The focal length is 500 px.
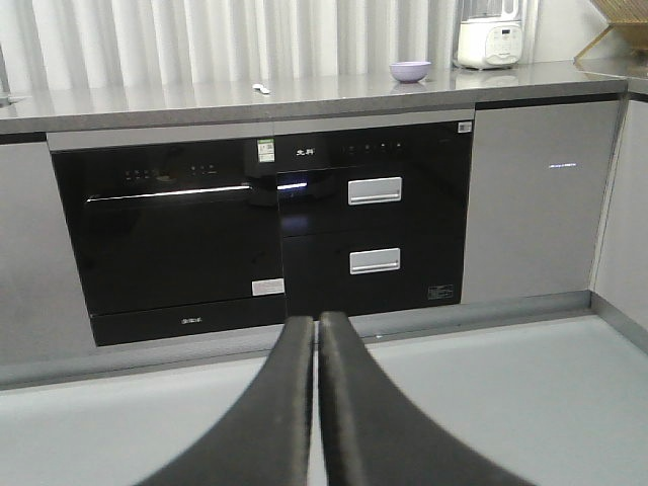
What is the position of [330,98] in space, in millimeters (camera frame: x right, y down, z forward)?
(50, -336, 1376)

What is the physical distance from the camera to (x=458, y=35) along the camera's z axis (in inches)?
77.46

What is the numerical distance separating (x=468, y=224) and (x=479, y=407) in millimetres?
539

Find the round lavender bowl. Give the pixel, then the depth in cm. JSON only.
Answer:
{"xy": [411, 70], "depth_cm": 155.9}

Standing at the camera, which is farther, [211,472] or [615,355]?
[615,355]

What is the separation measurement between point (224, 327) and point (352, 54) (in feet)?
3.741

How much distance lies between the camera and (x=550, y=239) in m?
1.647

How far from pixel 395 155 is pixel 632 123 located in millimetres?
702

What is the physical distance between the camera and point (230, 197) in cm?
143.0

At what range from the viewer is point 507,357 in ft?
5.186

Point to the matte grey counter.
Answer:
[152, 101]

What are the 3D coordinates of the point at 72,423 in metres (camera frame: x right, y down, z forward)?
(-0.664, 0.561, 1.403)

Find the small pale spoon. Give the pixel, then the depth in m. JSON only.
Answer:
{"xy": [261, 89], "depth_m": 1.580}

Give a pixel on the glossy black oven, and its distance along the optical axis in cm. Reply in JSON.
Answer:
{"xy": [173, 243], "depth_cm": 145.3}

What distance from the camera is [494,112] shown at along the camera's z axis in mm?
1452

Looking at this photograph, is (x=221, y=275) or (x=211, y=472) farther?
(x=221, y=275)

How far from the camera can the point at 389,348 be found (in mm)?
1649

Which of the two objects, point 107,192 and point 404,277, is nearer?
point 107,192

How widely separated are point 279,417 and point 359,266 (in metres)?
1.521

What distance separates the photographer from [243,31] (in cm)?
189.0

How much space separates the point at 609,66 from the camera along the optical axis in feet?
5.816
